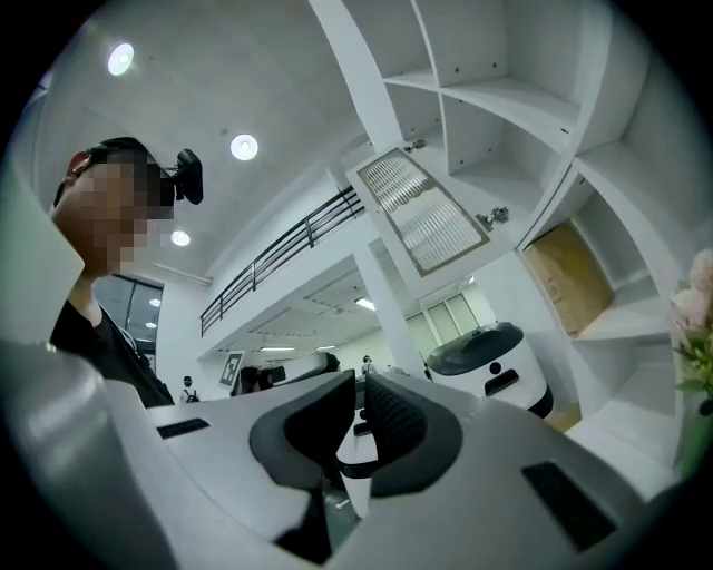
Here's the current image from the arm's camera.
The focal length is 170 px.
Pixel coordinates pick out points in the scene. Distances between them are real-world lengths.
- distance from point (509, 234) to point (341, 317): 4.4 m
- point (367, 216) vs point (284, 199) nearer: point (367, 216)
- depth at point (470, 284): 4.9 m
